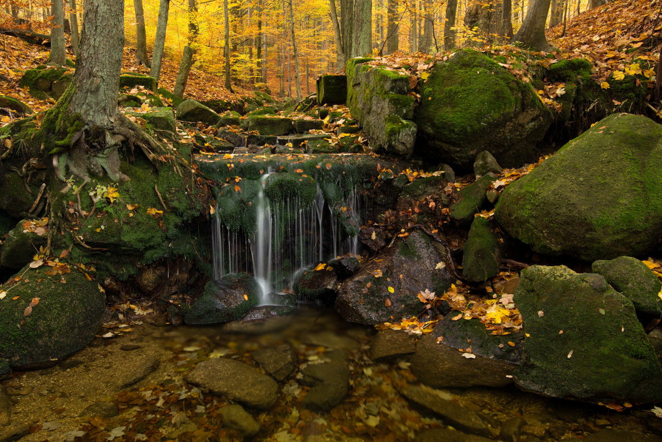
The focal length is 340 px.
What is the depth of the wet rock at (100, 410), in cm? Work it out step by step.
Edges: (81, 412), (117, 413)
Real span ≈ 34.7 cm
Span in pixels = sqrt((117 - 81)^2 + (413 - 412)^2) = 36 px
Distance from the camera = focal length * real span / span in pixels = 340 * 34.7 / 36 = 327.7 cm
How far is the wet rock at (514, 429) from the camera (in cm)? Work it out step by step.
Edges: (501, 423), (526, 423)
Real span ≈ 22.6 cm
Span in pixels = 526 - 501 = 25 px
Distance from the camera = focal length * real span / span in pixels = 340 * 22.6 / 25 = 307.4 cm
